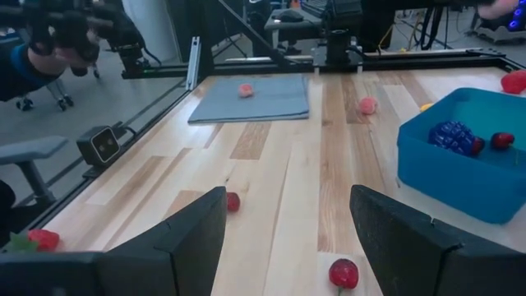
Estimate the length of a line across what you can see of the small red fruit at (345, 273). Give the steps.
Actual span: about 2.4 cm
Edge pixels: (330, 280), (357, 269)
Apparent span = sqrt((357 - 330)^2 + (280 - 269)^2) = 29 px
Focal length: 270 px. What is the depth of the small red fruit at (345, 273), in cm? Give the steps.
Distance from the camera = focal length * actual span / apparent span = 270 * 2.4 / 29 = 22.3 cm
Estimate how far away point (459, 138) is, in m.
0.318
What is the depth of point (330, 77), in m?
0.656
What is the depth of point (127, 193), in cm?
34.7
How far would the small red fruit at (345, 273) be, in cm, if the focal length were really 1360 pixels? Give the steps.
Distance from the camera = focal length * actual span / apparent span = 1360 * 2.4 / 29 = 112.6 cm
